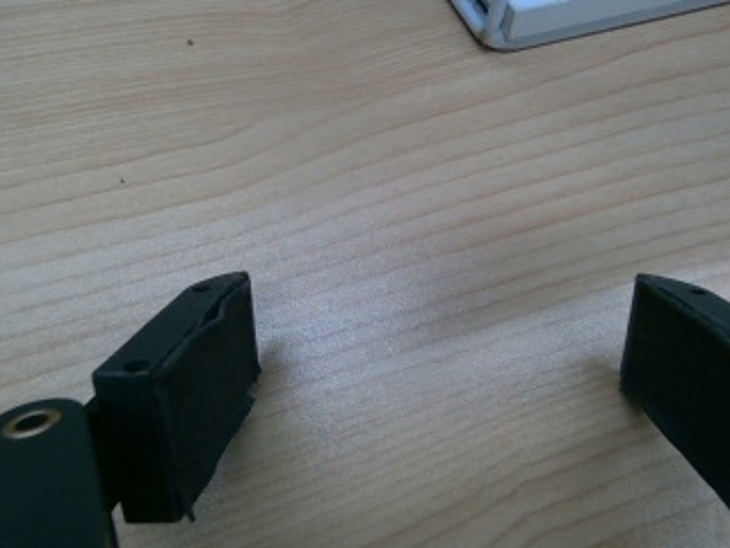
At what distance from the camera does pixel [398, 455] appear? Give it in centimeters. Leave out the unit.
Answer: 9.5
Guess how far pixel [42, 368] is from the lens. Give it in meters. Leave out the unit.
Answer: 0.107
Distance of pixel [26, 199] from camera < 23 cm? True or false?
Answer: true
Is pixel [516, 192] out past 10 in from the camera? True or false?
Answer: false
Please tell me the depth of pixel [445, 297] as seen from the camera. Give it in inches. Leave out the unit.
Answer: 4.4
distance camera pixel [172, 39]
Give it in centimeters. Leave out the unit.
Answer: 15.8
